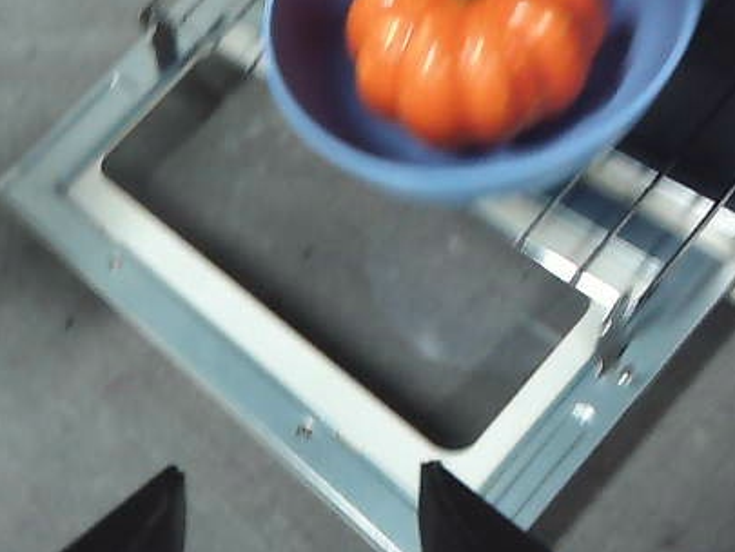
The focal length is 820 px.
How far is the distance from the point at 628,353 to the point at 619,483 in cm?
5.5

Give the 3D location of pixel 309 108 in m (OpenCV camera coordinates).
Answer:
(-0.019, -0.056, 0.273)

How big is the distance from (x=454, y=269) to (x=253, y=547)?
0.485 ft

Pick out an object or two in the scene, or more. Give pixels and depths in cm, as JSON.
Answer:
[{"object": "door", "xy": [249, 353], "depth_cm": 33.2}, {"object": "pumpkin", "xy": [476, 15], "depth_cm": 25.7}]

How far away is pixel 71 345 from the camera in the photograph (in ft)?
1.26

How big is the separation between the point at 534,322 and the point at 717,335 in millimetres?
70

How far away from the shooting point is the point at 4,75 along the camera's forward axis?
46.2cm

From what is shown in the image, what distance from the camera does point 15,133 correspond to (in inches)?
17.46

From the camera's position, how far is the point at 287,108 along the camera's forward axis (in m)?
0.26

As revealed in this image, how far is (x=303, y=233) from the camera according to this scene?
0.39 m

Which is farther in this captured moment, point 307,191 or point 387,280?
point 307,191

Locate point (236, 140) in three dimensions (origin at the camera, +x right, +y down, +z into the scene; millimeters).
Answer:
(-67, -70, 418)

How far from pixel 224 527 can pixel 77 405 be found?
94 millimetres

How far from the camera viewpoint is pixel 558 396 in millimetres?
303

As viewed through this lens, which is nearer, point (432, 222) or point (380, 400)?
point (380, 400)

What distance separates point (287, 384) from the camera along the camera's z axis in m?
0.32

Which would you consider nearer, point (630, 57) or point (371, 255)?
point (630, 57)

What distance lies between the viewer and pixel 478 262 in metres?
0.37
